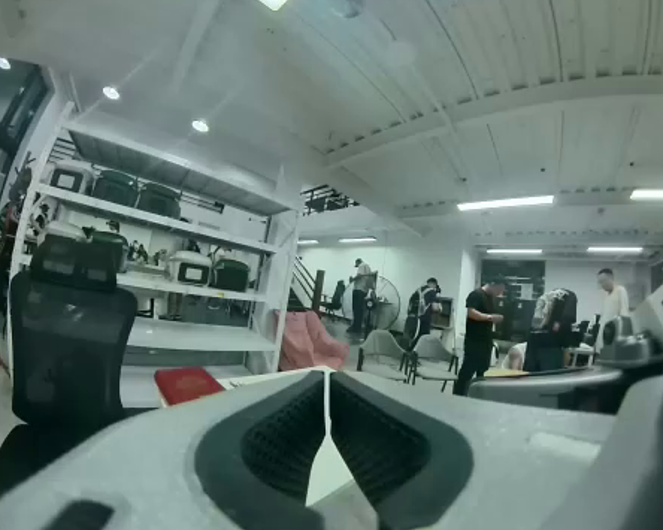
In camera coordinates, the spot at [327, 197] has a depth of 6.19 m.
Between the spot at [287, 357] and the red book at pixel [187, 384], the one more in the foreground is the red book at pixel [187, 384].
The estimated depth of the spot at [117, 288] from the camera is 0.68 m.
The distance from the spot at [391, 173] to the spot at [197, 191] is 2.57 m.
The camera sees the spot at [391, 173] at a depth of 3.13 m.
